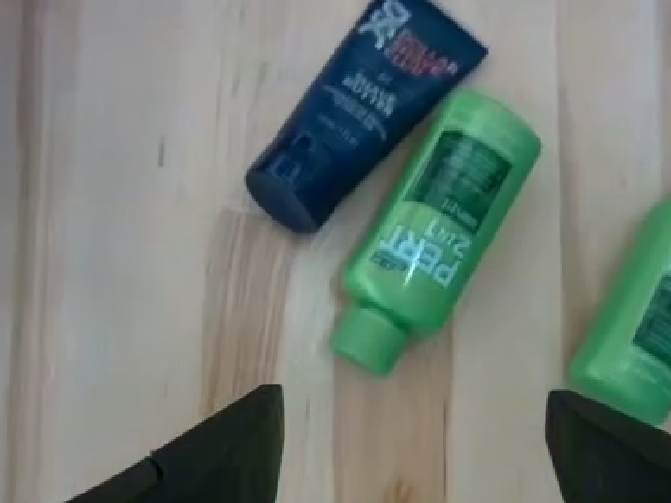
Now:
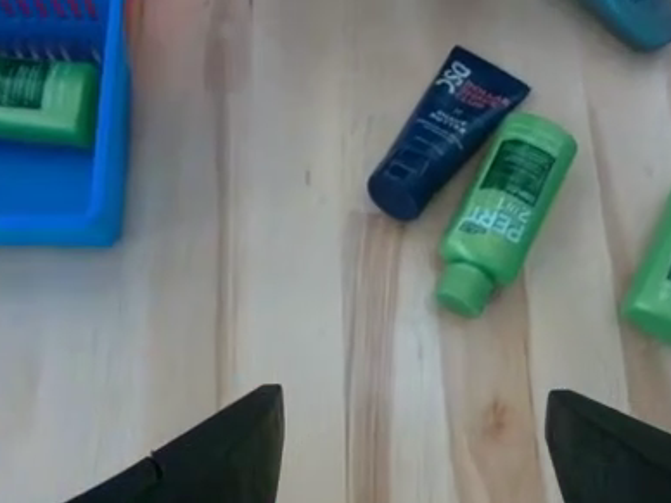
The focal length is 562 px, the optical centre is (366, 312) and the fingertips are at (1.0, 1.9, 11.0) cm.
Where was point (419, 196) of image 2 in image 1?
[319, 203]
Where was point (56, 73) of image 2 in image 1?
out of view
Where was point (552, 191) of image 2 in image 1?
[501, 211]
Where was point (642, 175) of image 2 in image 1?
[614, 186]
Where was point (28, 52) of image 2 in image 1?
out of view
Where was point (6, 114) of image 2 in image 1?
out of view
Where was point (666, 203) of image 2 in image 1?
[640, 229]
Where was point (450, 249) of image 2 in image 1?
[356, 286]
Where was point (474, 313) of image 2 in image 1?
[380, 372]
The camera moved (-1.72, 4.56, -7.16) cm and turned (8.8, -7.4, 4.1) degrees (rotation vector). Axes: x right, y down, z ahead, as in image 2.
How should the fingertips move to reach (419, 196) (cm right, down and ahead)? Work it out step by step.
Same point in image 1: (319, 203)
Lens distortion: small
Without the rotation = (319, 203) rotated by (-8.8, 7.4, -4.1) degrees = (388, 292)
Parallax in y = 292 - 196 = 96 px
Pixels from centre = 292 - 312 = -20 px
Depth = (focal length * move down - pixels from centre * move ahead) / parallax = (562 * 4.56 - (-20) * (-7.16)) / 96 = (2562.72 - 143.2) / 96 = 2419.52 / 96 = 25.2 cm
Right of the camera = (x - centre x) * depth / focal length = (419 - 366) * 25.2 / 562 = 2.4 cm
Down from the camera = (y - centre y) * depth / focal length = (196 - 312) * 25.2 / 562 = -5.2 cm
From the fingertips = (right, down, depth) - fingertips = (2.4, -5.2, 25.2) - (1.0, 1.9, 11.0) = (1.4, -7.1, 14.2) cm
Would closing now pinch that exact spot? no
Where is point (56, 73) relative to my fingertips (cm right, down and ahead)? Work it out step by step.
Same point in image 1: out of view, so can't triangulate
Depth by eye: about 24.5 cm
Right of the camera: about -13.7 cm
Down from the camera: about -10.6 cm
From the fingertips = (right, down, depth) - fingertips = (-13.7, -10.6, 24.5) - (1.0, 1.9, 11.0) = (-14.7, -12.5, 13.5) cm
Would closing now pinch that exact spot? no
